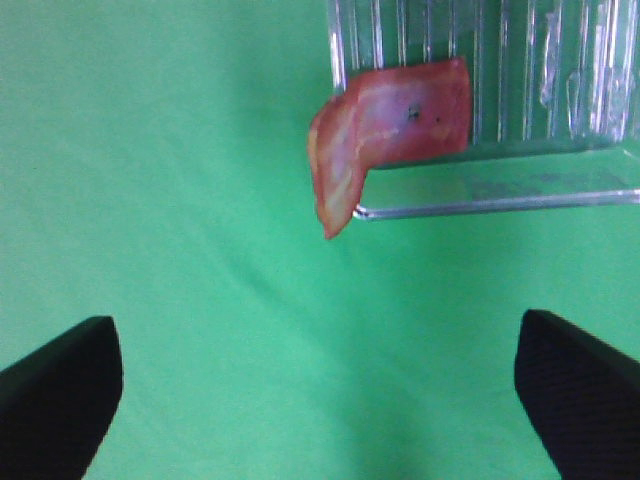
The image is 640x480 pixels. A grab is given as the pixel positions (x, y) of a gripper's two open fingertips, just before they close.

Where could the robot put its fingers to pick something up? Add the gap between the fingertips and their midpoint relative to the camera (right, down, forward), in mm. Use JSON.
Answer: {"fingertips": [[290, 161], [381, 153]], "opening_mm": 35, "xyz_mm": [6, -23, 185]}

